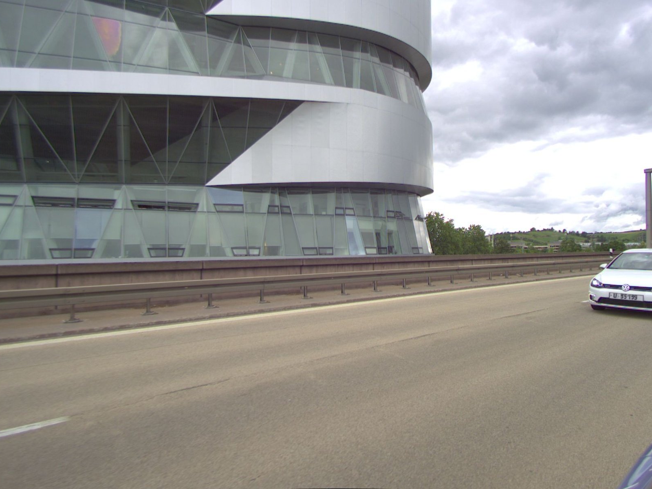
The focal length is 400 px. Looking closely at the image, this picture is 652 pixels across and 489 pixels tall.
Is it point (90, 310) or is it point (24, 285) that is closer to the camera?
point (24, 285)

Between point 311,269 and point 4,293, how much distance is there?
7.31 meters

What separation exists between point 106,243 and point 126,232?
1.44 meters

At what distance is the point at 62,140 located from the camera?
2898 centimetres

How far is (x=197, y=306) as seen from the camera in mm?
9296

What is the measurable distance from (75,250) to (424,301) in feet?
90.3

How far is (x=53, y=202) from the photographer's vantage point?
35.1 m

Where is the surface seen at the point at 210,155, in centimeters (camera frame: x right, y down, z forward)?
(-940, -704, 3356)

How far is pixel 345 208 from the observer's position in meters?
37.5

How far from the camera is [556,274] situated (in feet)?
59.8

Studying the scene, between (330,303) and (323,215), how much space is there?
2658 cm

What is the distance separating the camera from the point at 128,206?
31.1 meters

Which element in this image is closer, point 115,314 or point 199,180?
point 115,314

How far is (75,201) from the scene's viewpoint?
3597 centimetres

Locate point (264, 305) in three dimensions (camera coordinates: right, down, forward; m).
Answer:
(-1.41, 1.36, 9.48)

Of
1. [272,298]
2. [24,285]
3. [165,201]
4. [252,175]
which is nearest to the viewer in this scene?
[24,285]

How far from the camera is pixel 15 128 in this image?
1096 inches

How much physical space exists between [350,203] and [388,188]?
5490 millimetres

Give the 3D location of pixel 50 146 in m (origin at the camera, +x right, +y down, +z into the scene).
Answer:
(-19.15, -6.61, 28.91)

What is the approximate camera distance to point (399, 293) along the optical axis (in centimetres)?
1195

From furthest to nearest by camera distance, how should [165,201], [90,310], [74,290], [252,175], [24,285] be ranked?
[252,175] → [165,201] → [90,310] → [24,285] → [74,290]

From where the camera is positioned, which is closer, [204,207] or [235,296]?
[235,296]

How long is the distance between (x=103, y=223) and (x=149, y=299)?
25.3 m
